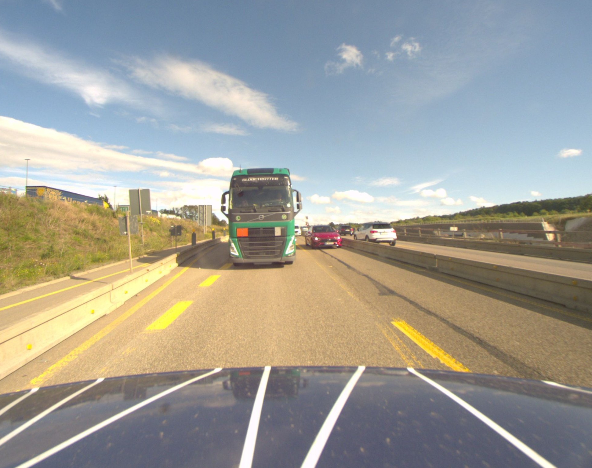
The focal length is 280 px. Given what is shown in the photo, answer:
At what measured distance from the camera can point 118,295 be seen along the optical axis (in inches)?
214

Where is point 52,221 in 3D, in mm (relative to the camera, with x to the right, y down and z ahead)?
(-14674, -771, 15258)

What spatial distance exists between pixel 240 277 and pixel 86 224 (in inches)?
650

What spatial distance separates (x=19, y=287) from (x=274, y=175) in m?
8.64

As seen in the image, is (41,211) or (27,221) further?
(41,211)

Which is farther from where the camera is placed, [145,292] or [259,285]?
[259,285]

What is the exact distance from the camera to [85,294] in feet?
22.1

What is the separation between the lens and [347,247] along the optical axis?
18.5 metres

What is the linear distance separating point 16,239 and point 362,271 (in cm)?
1570

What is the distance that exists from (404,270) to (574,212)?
96.7 metres

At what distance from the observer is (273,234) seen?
960 centimetres

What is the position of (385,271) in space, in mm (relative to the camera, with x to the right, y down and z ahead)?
(2851, 1214, 9496)

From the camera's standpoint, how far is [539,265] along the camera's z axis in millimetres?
10986

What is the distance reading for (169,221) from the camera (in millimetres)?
37611

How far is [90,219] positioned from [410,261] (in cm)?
2076

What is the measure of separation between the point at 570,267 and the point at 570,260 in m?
2.35

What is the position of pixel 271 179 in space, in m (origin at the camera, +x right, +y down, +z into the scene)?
(-0.99, -2.06, 10.46)

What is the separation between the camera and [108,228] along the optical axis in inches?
800

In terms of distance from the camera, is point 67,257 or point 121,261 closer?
point 67,257

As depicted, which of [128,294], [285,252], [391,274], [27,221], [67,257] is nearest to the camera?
[128,294]

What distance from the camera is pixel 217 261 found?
13.3 meters

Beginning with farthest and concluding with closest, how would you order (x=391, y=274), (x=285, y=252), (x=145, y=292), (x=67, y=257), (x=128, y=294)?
1. (x=67, y=257)
2. (x=285, y=252)
3. (x=391, y=274)
4. (x=145, y=292)
5. (x=128, y=294)

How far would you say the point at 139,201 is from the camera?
1602 cm
